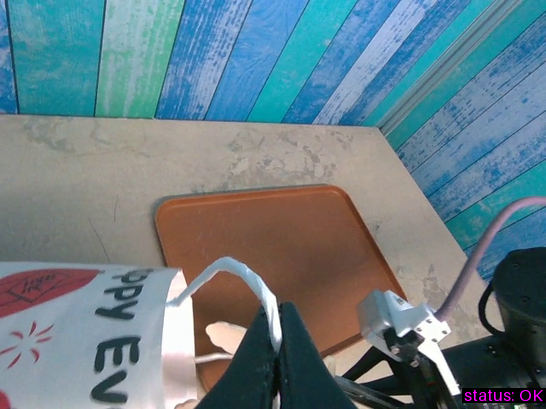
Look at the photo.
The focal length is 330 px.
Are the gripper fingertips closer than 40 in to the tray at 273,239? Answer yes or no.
yes

